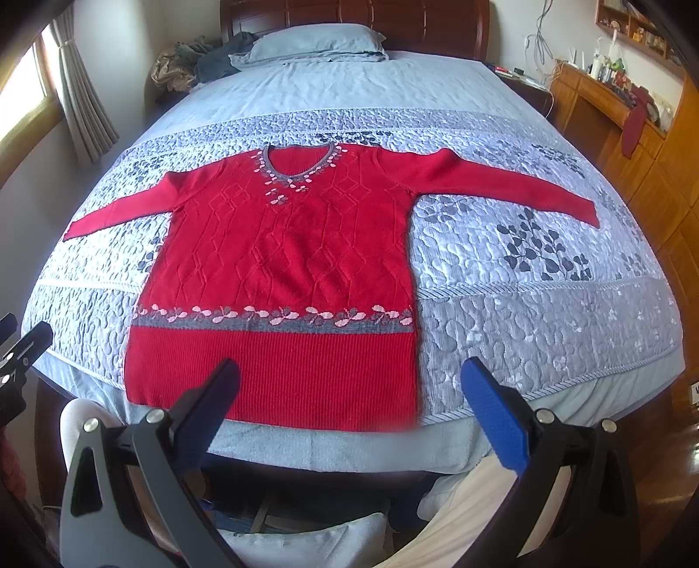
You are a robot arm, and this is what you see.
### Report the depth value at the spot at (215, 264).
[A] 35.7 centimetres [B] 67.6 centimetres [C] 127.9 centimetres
[A]

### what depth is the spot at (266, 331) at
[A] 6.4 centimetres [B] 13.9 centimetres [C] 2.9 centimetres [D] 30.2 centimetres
[D]

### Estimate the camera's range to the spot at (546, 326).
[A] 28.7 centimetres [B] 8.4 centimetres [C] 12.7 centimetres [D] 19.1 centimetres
[A]

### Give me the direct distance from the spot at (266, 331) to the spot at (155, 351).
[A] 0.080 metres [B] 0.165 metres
[B]

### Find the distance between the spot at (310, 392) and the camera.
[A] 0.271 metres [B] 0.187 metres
[A]

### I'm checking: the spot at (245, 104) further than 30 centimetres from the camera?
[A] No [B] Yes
[B]

